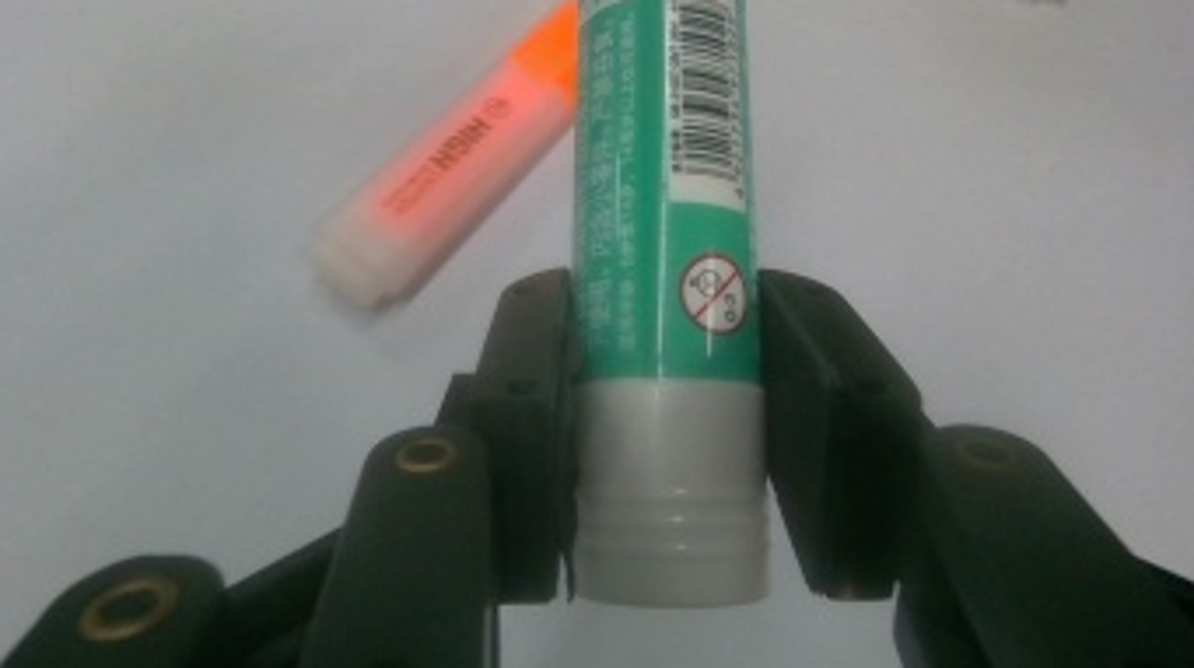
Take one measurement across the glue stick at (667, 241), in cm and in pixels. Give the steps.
Actual span ≈ 1.9 cm
Endpoints: (579, 241), (751, 241)
Span in pixels = 751 - 579 = 172 px
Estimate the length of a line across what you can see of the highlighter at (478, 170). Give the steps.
Actual span ≈ 2.5 cm
Endpoints: (436, 128), (503, 194)
Span in pixels = √((503 - 436)² + (194 - 128)²) = 94 px
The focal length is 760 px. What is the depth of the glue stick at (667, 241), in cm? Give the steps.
Depth = focal length · actual span / span in pixels = 760 · 1.9 / 172 = 8.4 cm
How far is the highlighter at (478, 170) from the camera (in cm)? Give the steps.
Depth = focal length · actual span / span in pixels = 760 · 2.5 / 94 = 20.2 cm
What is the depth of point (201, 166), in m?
0.207
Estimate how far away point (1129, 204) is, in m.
0.242
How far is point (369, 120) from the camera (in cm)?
21.9
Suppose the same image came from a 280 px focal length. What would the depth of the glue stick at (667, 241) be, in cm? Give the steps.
Depth = focal length · actual span / span in pixels = 280 · 1.9 / 172 = 3.1 cm
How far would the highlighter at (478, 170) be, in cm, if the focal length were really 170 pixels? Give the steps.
Depth = focal length · actual span / span in pixels = 170 · 2.5 / 94 = 4.5 cm
